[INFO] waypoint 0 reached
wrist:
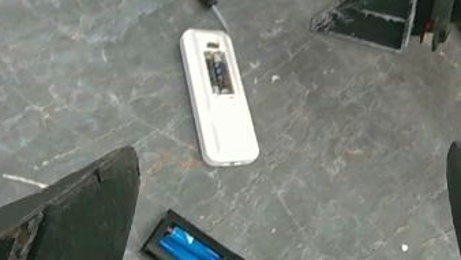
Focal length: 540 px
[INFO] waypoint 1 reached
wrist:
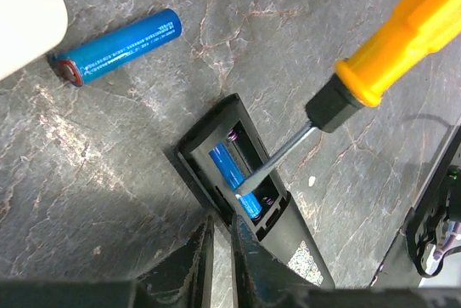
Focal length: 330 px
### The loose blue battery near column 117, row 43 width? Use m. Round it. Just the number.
0.01

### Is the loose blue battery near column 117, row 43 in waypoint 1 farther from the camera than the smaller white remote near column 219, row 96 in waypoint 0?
no

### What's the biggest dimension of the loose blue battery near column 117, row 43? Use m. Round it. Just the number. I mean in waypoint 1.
0.04

